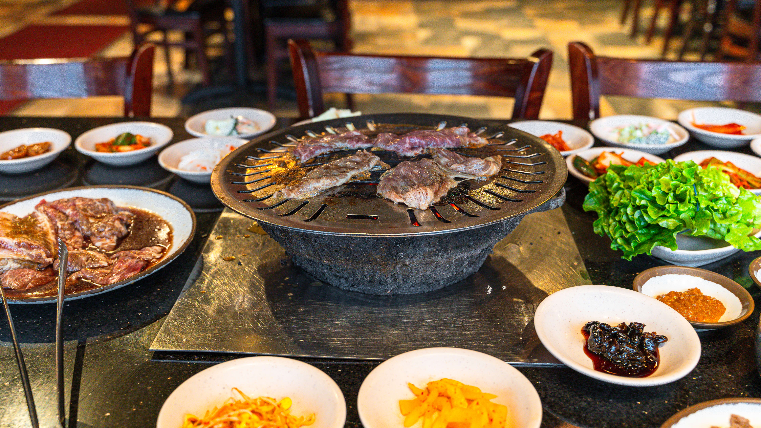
What's the end-to-end length of the brown dipping sauce bowl near (708,277)?
(A) 90cm
(B) 10cm
(C) 43cm
(D) 21cm

B

Between the two, the grill top plate near (382,214) and the seasoned braised side dish near (622,348), which is the larger?
(A) the seasoned braised side dish
(B) the grill top plate

B

What is the true length of the white ceramic bowl near (614,311), not its size in pixels?
(A) 13cm
(B) 26cm
(C) 7cm

A

